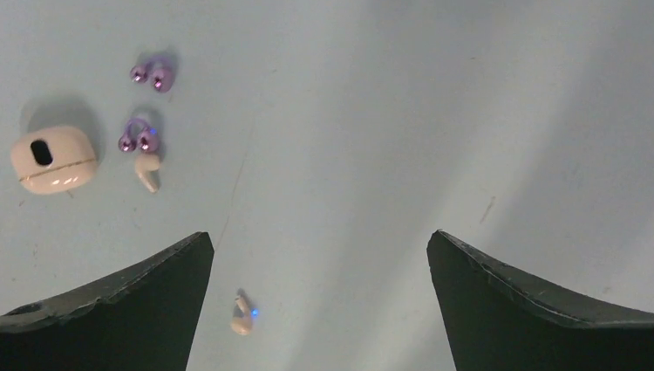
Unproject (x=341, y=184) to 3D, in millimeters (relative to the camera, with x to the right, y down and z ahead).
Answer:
(11, -1, 303)

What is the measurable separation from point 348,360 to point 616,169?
284 millimetres

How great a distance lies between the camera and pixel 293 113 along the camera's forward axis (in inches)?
11.51

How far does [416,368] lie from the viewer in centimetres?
33.0

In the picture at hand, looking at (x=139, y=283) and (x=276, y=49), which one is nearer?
(x=139, y=283)

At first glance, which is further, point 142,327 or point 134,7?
point 134,7

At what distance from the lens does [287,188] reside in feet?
0.982

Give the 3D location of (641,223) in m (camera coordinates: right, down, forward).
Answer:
(0.278, 0.034, 0.332)

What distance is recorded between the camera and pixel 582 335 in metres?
0.062

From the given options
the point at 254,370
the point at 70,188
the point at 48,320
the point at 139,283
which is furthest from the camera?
the point at 254,370

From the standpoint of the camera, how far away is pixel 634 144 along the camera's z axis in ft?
1.056

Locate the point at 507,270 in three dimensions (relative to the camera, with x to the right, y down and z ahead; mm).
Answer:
(49, 23, 102)

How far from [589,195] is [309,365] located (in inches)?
11.15

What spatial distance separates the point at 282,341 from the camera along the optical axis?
316mm

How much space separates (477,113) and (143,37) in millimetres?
264

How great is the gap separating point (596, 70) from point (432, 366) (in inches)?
11.27

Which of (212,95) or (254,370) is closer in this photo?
(212,95)

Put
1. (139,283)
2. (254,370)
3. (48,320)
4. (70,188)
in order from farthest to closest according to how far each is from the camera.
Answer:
(254,370), (70,188), (139,283), (48,320)

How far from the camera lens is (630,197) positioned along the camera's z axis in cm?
32.8

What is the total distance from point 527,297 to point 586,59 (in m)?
0.308

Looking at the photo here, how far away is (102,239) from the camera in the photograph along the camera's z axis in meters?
0.291

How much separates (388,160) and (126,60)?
21.3 centimetres

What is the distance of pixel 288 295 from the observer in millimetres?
311
